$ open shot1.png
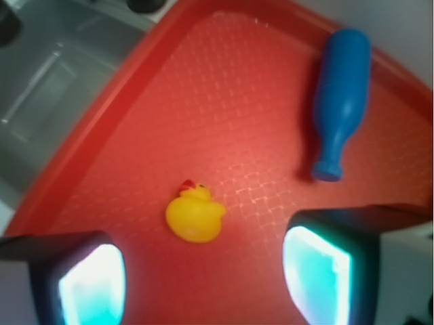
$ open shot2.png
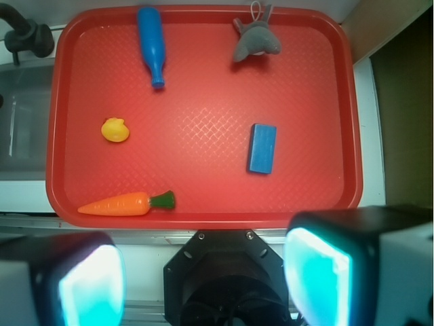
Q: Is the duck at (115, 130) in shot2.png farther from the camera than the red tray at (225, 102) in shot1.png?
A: yes
